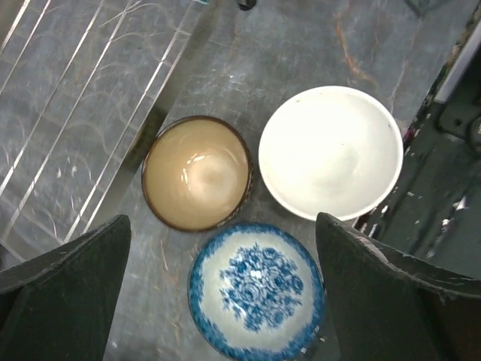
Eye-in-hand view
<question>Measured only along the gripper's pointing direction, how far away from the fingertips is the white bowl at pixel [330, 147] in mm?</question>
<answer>138 mm from the fingertips.</answer>
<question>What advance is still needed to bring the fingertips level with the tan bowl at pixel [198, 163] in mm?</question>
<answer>I'd say 160 mm.</answer>
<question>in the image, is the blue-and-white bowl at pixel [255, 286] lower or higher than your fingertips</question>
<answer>The blue-and-white bowl at pixel [255, 286] is lower in the image.</answer>
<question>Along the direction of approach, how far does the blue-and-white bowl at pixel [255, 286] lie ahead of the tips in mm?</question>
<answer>That'd be 44 mm.</answer>
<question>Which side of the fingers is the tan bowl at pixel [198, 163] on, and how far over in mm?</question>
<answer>Maybe 28 mm to the left.</answer>
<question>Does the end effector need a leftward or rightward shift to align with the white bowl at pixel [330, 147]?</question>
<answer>Right, as far as I can tell.</answer>
